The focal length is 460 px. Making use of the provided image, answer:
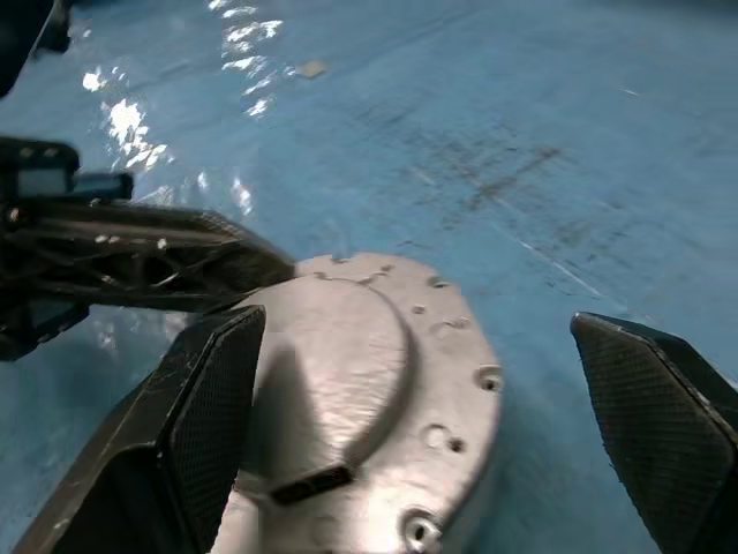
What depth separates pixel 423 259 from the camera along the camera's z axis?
18.6cm

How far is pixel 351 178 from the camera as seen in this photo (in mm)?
231

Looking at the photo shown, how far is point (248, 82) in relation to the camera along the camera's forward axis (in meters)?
0.332

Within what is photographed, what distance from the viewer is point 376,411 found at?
0.089 metres

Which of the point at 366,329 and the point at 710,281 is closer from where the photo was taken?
the point at 366,329

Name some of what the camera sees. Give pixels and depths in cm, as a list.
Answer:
- flat silver lid (381, 381): 9.4 cm

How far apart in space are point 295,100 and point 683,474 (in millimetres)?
291

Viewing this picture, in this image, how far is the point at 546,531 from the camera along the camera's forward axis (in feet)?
0.385

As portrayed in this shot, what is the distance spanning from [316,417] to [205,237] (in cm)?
5.7

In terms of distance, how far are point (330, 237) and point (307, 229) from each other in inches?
0.53

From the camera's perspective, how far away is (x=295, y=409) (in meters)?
0.096

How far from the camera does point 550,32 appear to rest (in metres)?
0.309

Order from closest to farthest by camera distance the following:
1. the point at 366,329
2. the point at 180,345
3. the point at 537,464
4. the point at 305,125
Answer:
the point at 180,345, the point at 366,329, the point at 537,464, the point at 305,125

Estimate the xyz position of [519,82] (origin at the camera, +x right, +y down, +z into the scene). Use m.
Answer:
(0.093, -0.117, 0.269)

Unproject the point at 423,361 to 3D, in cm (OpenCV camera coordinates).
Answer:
(1.3, 1.9, 10.1)

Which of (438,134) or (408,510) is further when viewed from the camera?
(438,134)

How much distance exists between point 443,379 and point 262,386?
0.041 metres

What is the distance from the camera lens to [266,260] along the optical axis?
0.124 metres
